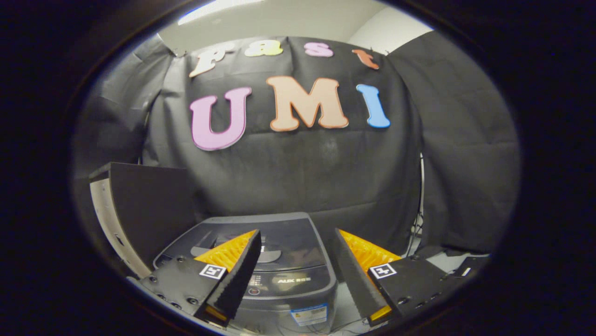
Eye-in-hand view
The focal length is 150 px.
Give me the range from the camera to the point at (213, 262). Reply in plain English.
The depth is 2.7 inches.

Give the depth of the point at (397, 164) relative to the camera. Reply in plain English.
Looks like 21.0 inches.

Tell me the distance from the viewpoint to the point at (231, 259). Reply in plain English.
Estimated at 3.2 inches.

Let me know the depth of the point at (224, 98). Reply in plain English.
Maybe 19.4 inches.

Report the depth value at the point at (227, 111). Reply in plain English.
It's about 19.4 inches away.

If you measured straight from the point at (397, 164) to the point at (231, 259) with a ruler, what would you get? Reply in plain English.
25.3 inches

How far back from the lens is the point at (247, 145)? Reply in plain English.
Depth: 19.5 inches.

